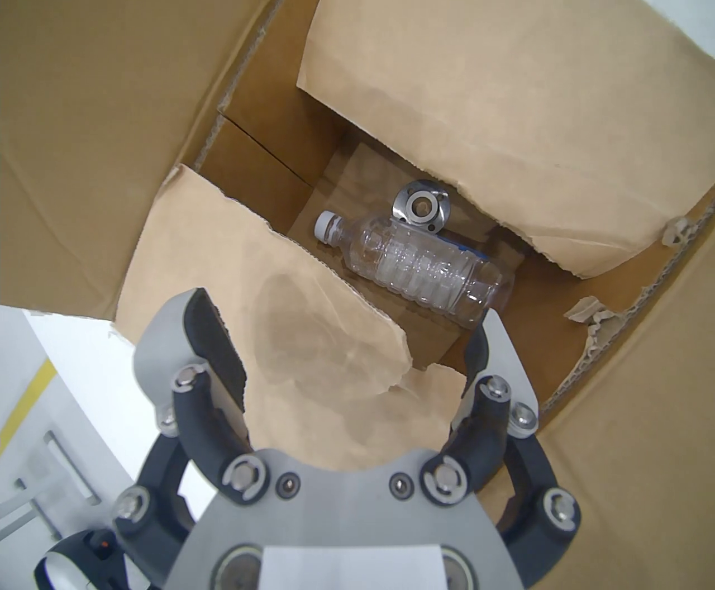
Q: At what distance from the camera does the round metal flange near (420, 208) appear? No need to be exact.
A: 26 cm
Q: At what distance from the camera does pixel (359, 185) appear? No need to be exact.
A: 28 cm
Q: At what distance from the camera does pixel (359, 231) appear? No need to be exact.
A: 25 cm
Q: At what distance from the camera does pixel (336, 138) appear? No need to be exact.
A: 26 cm
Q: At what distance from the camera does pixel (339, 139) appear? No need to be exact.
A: 27 cm
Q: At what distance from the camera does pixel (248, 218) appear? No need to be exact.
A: 14 cm
